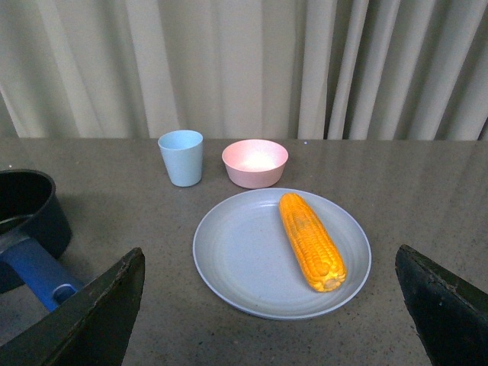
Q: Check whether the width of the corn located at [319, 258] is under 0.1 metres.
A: yes
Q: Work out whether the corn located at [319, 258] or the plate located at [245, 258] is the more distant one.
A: The plate.
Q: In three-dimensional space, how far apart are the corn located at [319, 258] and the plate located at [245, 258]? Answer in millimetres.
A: Looks like 102 millimetres.
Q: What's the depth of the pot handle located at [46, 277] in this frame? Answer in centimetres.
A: Roughly 27.4 centimetres.
